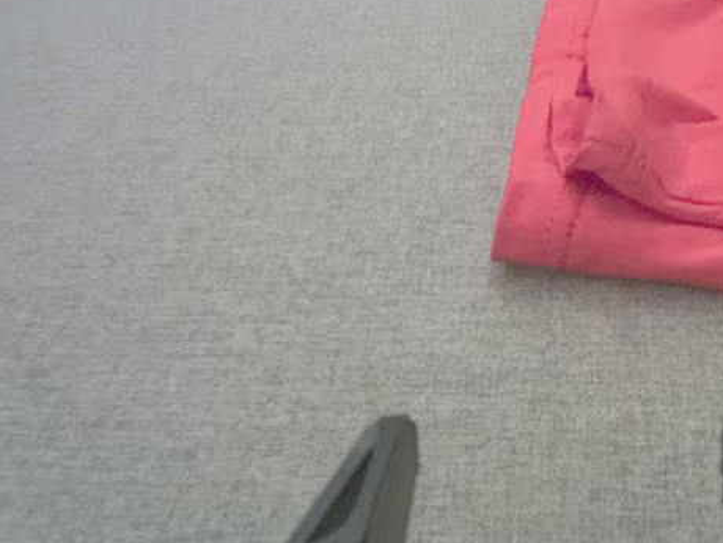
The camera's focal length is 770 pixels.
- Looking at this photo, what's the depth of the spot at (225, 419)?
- About 161 millimetres
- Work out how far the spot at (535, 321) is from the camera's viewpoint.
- About 167 millimetres
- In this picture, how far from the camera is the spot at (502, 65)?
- About 278 millimetres
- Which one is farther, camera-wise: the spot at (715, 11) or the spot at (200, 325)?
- The spot at (715, 11)
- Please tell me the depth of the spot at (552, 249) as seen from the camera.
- About 170 millimetres
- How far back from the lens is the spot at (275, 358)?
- About 172 millimetres
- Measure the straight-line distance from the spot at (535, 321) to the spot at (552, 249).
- About 17 millimetres
